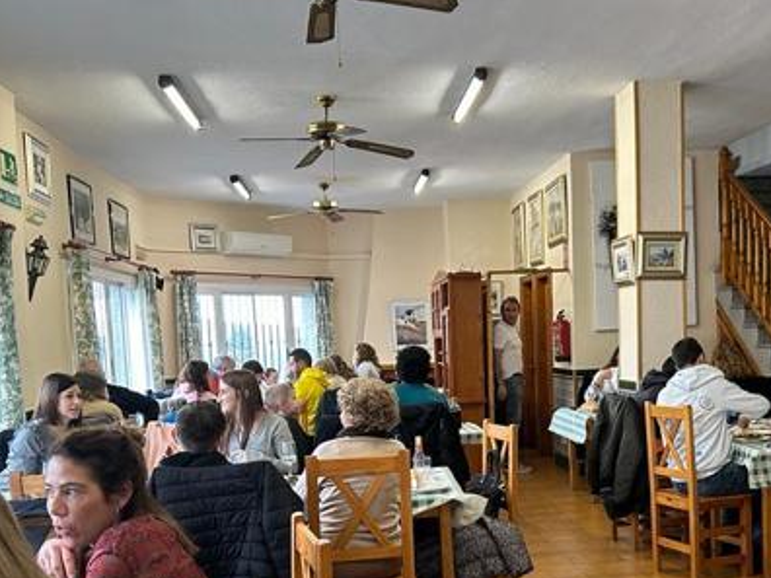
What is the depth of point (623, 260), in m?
6.910
